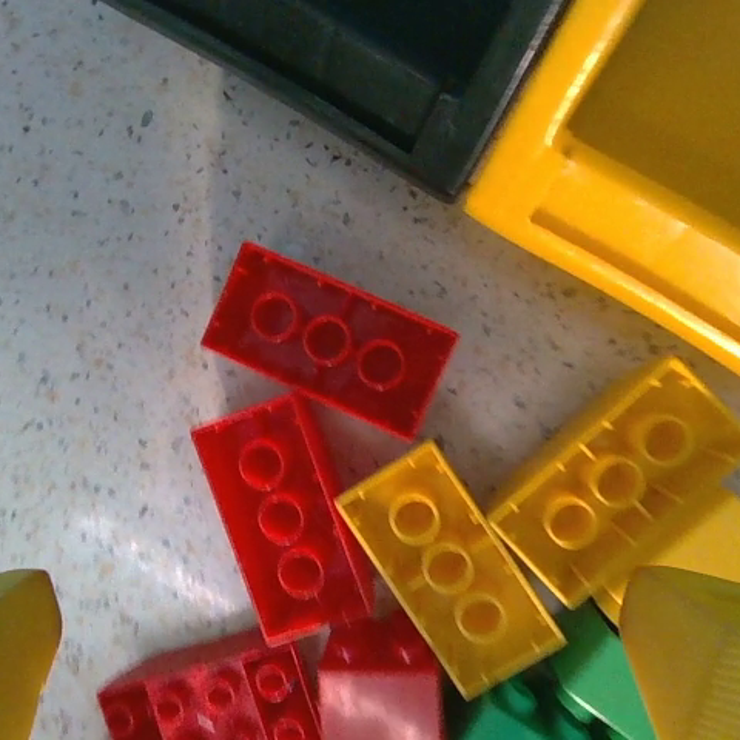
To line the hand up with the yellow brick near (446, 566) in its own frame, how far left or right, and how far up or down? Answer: 3.0 centimetres right, then 4.7 centimetres down.
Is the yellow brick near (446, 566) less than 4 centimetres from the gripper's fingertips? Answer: No.
